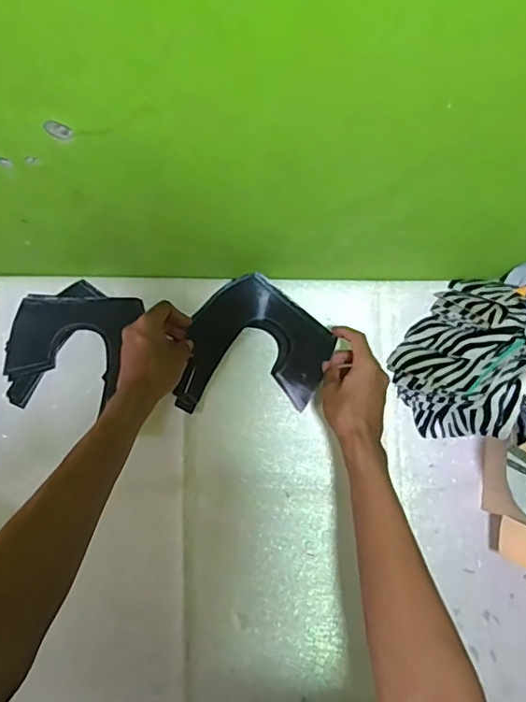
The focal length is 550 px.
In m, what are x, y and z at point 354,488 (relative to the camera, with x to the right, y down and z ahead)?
(0.089, 0.134, 0.539)

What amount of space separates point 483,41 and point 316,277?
1.370ft

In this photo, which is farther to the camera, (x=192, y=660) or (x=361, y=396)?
(x=192, y=660)

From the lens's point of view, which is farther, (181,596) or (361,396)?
(181,596)

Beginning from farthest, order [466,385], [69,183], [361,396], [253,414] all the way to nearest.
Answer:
[253,414] → [466,385] → [361,396] → [69,183]

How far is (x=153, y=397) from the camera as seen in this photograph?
563 millimetres

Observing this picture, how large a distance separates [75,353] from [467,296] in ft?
1.684

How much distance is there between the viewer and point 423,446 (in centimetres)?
71.3

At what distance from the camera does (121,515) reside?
66.6 centimetres

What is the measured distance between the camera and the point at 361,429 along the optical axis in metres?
0.563

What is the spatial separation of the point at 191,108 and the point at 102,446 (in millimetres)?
291

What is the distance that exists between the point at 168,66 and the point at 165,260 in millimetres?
359

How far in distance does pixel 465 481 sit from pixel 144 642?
43.9 cm

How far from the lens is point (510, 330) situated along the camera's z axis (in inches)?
25.79

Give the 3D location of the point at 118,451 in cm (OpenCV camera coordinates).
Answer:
(-13.4, 9.2, 50.5)

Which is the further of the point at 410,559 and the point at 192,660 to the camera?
the point at 192,660

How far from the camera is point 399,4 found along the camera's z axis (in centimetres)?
29.3

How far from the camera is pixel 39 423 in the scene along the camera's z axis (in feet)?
2.300

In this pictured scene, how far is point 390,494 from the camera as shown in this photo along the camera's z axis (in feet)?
1.707

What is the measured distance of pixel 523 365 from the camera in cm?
62.1

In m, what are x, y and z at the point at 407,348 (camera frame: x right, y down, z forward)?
(0.189, -0.003, 0.726)

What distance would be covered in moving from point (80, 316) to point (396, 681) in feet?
1.761

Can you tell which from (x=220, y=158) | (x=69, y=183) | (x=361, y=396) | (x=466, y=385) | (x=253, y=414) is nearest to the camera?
(x=220, y=158)
